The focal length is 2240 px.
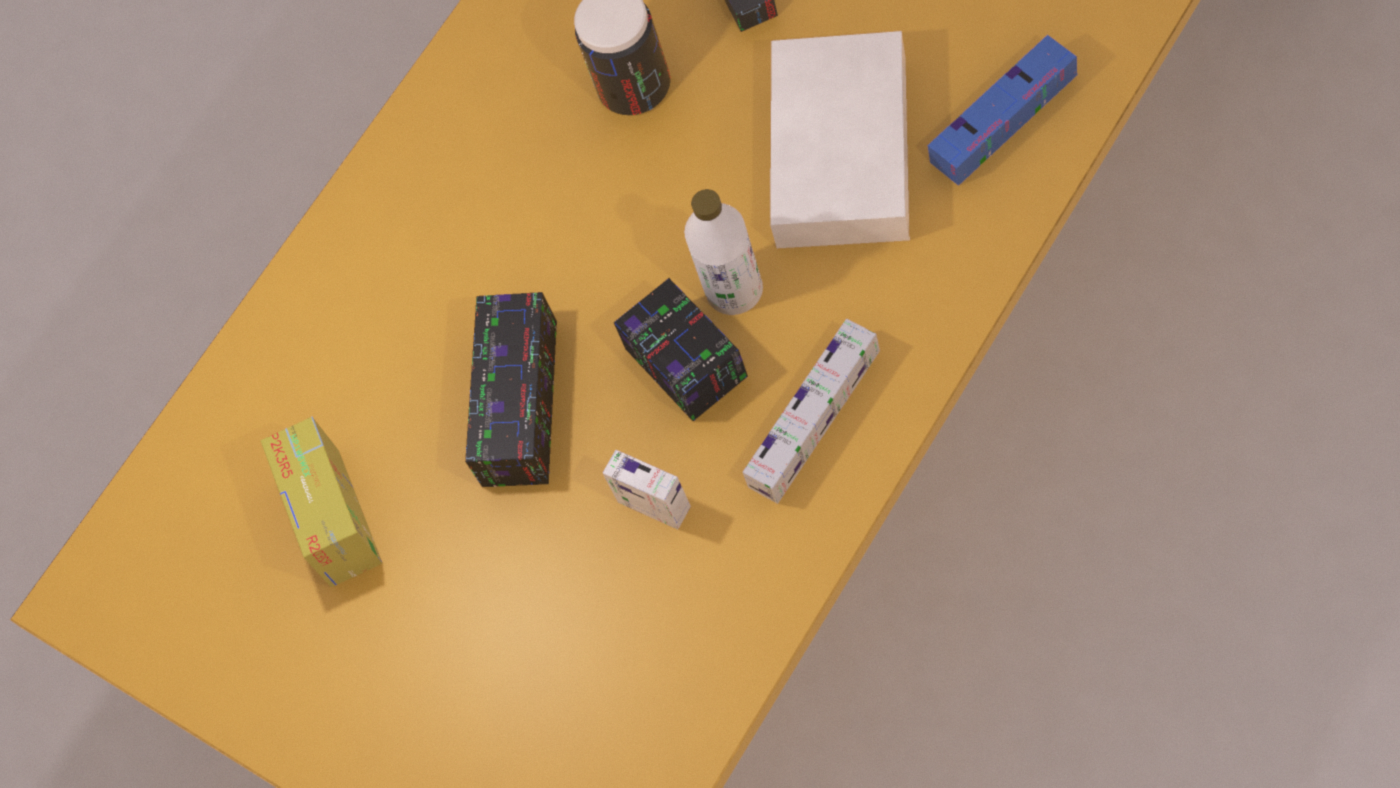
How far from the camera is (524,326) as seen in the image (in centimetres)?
238.7

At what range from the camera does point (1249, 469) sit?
2915 mm

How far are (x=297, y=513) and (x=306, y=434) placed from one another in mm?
89

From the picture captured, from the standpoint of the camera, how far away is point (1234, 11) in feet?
10.506

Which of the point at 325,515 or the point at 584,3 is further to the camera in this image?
the point at 584,3

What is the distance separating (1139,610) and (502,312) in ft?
3.182

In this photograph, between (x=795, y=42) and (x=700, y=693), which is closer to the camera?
(x=700, y=693)

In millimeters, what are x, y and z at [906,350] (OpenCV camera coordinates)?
(219, -46, 2382)

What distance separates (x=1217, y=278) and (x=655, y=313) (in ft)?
3.281

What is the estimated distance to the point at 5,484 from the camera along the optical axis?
3.209m

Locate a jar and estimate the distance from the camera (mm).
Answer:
(622, 54), 2447 mm

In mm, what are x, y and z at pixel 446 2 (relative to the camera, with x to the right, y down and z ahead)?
(-388, -599, 3435)

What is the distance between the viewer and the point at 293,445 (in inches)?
92.50

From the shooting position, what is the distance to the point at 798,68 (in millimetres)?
2486

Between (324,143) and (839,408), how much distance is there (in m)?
1.290

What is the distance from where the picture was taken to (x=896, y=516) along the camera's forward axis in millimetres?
2968

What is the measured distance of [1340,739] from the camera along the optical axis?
9.030 feet
